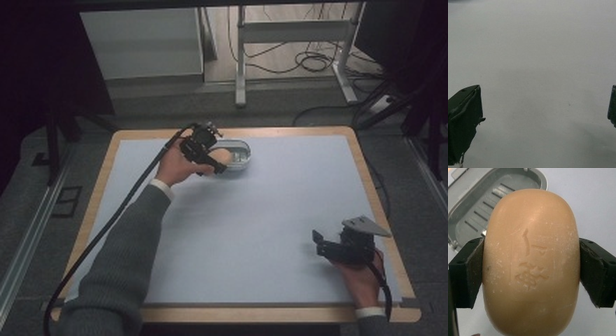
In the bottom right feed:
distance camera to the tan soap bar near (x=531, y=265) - 2.9 in.
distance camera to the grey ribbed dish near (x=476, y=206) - 6.8 in.
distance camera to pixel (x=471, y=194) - 6.6 in.
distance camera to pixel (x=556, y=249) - 3.1 in.
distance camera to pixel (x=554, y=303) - 3.0 in.
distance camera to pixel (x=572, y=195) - 8.7 in.
